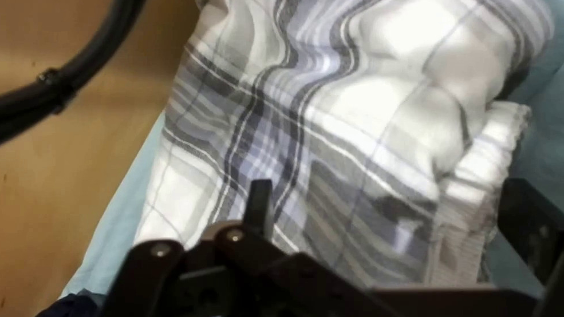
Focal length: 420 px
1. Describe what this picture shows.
A black gripper is positioned over a crumpled white and grey plaid cloth lying on light blue fabric, with a brown surface and a black cable on the left.
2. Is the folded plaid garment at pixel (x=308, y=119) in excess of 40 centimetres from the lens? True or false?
false
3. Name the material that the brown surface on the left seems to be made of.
Wood, by the look of it
